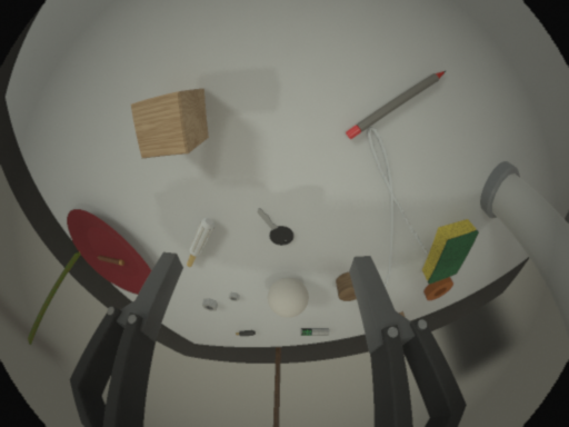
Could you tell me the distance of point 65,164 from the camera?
0.518 ft

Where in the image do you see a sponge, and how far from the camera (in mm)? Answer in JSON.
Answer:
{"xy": [449, 250], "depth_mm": 200}

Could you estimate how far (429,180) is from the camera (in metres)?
0.177

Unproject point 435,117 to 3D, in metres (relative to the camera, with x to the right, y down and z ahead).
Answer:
(0.145, -0.092, 0.136)

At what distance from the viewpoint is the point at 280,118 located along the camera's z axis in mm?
150

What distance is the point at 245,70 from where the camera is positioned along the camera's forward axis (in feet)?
0.411

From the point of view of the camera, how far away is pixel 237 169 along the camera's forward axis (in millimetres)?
178

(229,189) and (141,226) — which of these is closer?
(229,189)

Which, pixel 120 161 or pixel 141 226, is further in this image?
pixel 141 226

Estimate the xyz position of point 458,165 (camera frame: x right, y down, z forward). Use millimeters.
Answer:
(201, -56, 162)

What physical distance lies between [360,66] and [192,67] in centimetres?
13.6

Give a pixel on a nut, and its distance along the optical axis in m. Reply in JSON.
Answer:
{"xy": [210, 303], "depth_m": 0.317}

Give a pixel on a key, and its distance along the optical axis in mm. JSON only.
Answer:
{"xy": [277, 230], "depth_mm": 217}

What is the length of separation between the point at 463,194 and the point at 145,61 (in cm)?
38.4

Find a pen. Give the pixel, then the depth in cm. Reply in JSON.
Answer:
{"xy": [393, 105], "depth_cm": 12.9}

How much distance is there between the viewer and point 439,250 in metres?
0.214

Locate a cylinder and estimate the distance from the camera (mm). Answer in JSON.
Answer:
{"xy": [345, 287], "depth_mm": 249}

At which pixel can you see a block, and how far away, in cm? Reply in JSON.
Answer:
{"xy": [170, 123], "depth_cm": 10.9}

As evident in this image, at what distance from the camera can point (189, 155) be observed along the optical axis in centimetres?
16.8

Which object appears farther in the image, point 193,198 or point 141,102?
point 193,198

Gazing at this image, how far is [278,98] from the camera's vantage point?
0.140 meters

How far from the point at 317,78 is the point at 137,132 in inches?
5.63

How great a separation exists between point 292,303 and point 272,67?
24.8cm
